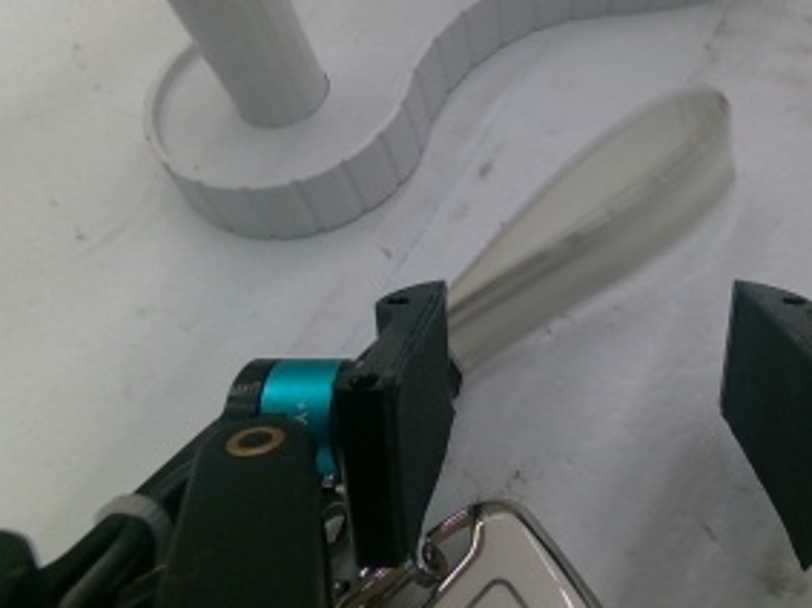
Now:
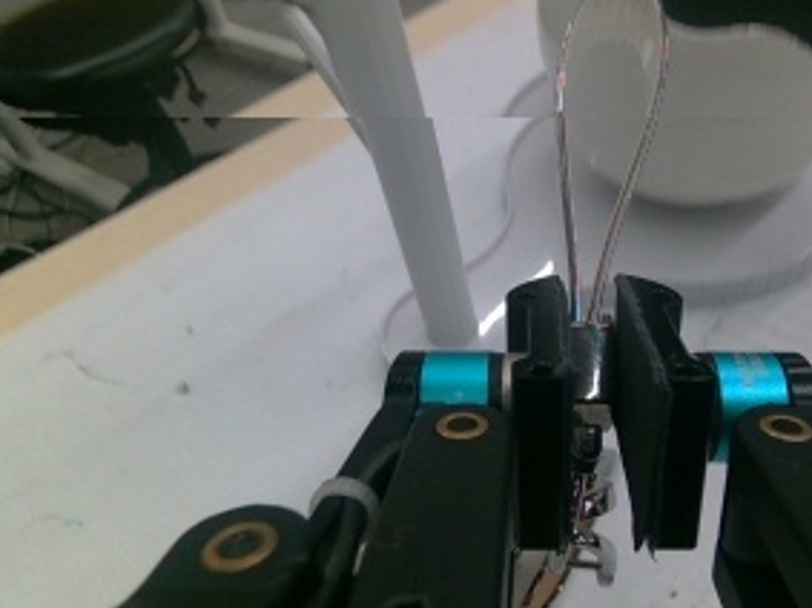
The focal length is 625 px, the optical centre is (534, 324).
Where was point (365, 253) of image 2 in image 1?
[108, 11]
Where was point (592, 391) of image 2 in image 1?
moved
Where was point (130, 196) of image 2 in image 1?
out of view
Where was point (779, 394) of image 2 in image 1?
on the gripper
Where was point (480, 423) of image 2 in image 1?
on the gripper
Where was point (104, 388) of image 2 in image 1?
out of view
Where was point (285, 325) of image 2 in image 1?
out of view
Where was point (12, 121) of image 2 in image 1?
out of view
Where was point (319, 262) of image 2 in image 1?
[24, 37]
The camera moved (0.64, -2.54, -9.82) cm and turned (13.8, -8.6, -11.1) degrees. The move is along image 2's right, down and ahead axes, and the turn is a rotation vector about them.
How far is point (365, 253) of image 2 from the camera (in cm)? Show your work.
In image 1: (108, 11)
Lens distortion: small
Corrected for the turn = (108, 11) rotated by (-13.8, 8.6, 11.1) degrees = (306, 143)
Disparity in y = 143 − 253 = -110 px
Pixels from centre = 143 − 324 = -181 px
Depth = (focal length × move down − pixels from centre × move ahead) ÷ disparity = (625 × (-2.54) − (-181) × (-9.82)) ÷ (-110) = (-1587.5 − 1777.42) ÷ (-110) = -3364.92 ÷ (-110) = 30.6 cm
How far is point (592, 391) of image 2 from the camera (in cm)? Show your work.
In image 1: it moved, so can't triangulate
Depth ≈ 10.2 cm
